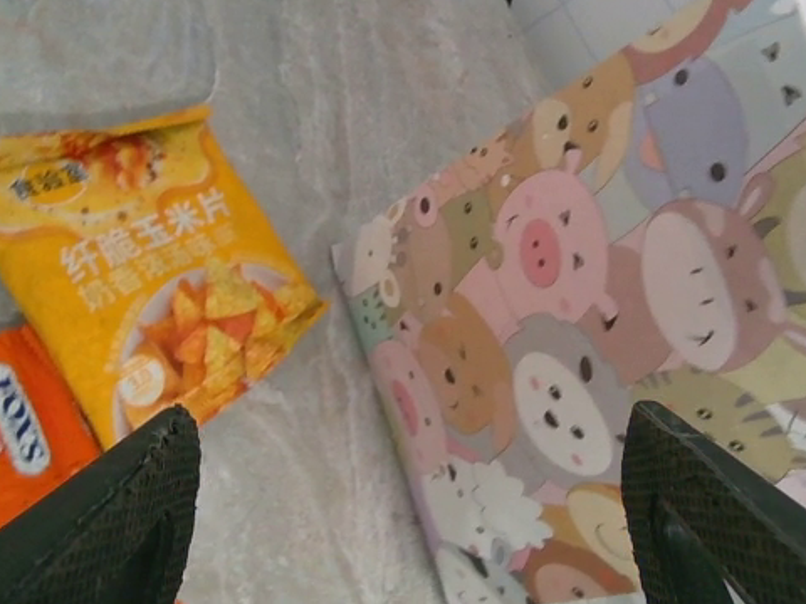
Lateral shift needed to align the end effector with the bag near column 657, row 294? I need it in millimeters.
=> 81 right
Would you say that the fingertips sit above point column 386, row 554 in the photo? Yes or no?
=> Yes
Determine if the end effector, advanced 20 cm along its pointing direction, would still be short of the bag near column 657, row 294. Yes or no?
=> No
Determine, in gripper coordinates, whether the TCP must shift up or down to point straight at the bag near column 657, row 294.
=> down
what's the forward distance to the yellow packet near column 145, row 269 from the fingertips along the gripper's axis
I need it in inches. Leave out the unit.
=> 7.0
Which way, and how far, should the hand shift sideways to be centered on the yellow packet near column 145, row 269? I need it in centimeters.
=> 11.7 left
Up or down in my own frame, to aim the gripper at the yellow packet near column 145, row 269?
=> down
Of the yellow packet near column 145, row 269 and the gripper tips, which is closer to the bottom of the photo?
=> The gripper tips
